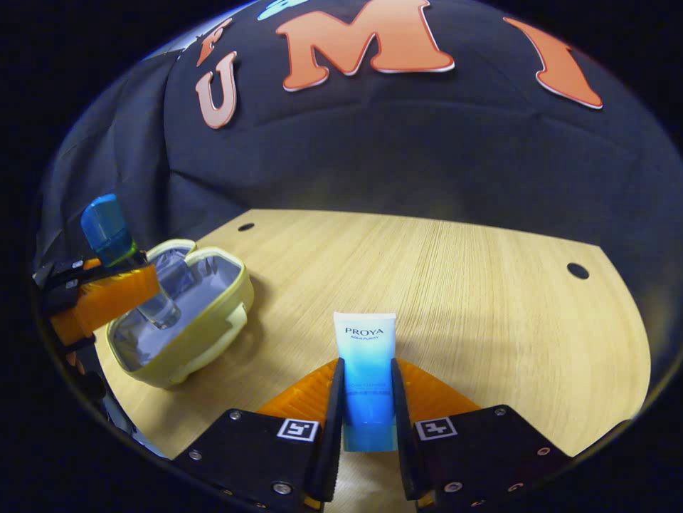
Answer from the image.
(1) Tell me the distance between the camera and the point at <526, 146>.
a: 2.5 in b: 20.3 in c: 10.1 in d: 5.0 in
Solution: c
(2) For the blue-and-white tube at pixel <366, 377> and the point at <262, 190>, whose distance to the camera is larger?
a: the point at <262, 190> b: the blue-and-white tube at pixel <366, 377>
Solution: a
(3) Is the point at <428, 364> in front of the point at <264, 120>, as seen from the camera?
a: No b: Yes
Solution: b
